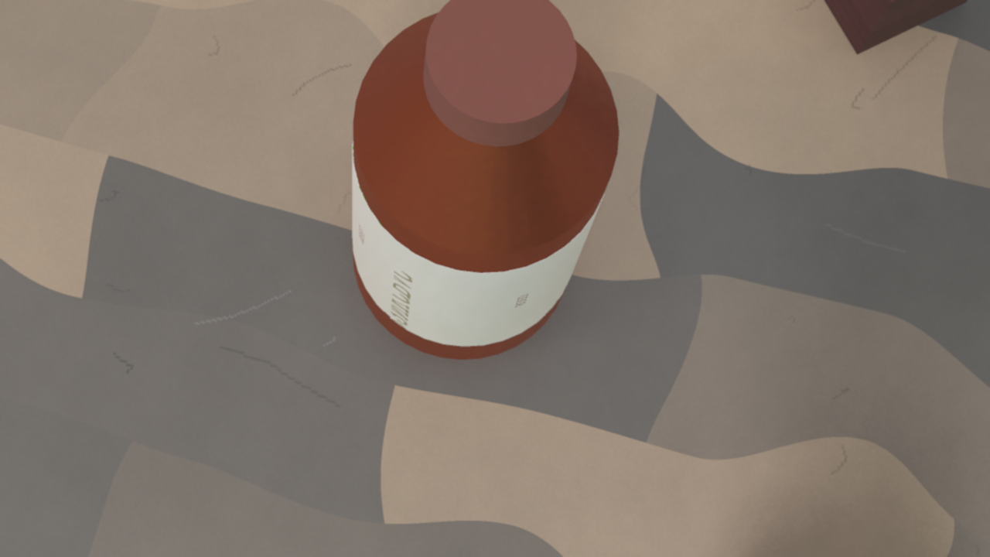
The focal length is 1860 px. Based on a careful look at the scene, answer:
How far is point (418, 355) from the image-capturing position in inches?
19.28

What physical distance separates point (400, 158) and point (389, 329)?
4.07 inches

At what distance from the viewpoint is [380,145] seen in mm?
396

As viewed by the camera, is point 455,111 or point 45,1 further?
point 45,1

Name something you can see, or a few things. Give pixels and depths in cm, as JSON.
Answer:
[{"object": "bottle", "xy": [477, 174], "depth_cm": 38.4}]

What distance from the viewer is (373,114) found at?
39.9 cm

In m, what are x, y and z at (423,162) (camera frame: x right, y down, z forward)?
(-0.015, -0.024, 0.388)

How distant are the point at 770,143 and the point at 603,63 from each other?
51 millimetres

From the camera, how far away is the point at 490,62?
0.367m

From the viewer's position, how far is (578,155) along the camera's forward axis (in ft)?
1.290

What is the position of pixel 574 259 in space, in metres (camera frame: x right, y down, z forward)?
(0.019, -0.005, 0.446)

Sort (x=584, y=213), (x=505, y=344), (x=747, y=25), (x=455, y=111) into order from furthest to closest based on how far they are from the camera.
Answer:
(x=747, y=25) → (x=505, y=344) → (x=584, y=213) → (x=455, y=111)

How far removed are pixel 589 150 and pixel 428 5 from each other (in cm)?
13.6

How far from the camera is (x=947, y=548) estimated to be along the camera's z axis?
48.6cm

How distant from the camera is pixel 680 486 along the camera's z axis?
485mm

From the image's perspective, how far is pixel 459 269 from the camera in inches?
16.19

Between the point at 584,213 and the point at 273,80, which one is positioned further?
the point at 273,80

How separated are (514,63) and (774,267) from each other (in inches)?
6.28
